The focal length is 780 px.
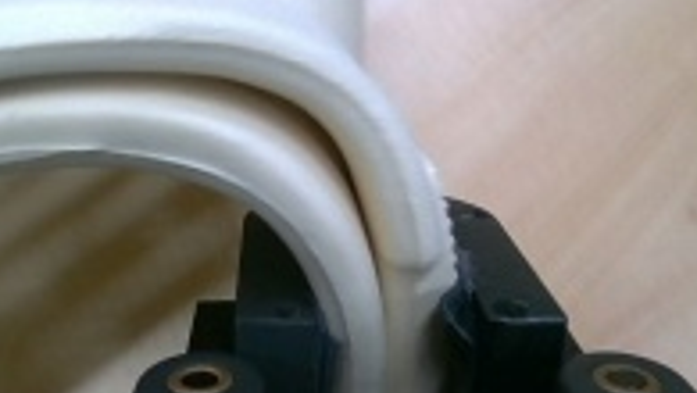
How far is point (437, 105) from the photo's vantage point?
0.178 metres

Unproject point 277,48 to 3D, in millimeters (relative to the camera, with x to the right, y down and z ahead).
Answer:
(-7, -15, 80)

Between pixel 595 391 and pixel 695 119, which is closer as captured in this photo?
pixel 595 391

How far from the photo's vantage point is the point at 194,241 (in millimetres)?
158

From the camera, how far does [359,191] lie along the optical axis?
0.287ft

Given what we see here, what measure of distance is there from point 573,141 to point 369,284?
0.112 m

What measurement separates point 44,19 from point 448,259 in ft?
0.162

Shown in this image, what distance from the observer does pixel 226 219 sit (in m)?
0.161

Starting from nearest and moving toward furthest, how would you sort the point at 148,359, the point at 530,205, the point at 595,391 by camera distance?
1. the point at 595,391
2. the point at 148,359
3. the point at 530,205

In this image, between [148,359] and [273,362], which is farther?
[148,359]

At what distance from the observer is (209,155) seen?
7.9cm

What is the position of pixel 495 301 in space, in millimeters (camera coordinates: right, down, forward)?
(15, 11, 82)

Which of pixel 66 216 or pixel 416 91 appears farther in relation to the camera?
pixel 416 91

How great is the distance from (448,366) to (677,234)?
0.117 m

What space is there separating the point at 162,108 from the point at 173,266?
0.084m

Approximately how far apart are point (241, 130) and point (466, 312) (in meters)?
0.031

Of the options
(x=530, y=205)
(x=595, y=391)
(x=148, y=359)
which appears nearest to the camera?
(x=595, y=391)

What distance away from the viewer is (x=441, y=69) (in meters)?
0.180

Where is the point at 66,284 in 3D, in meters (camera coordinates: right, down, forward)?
(-0.057, 0.018, 0.151)

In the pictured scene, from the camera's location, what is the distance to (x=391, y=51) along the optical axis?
0.178 metres

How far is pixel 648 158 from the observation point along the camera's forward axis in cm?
18.7

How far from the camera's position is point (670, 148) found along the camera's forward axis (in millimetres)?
189
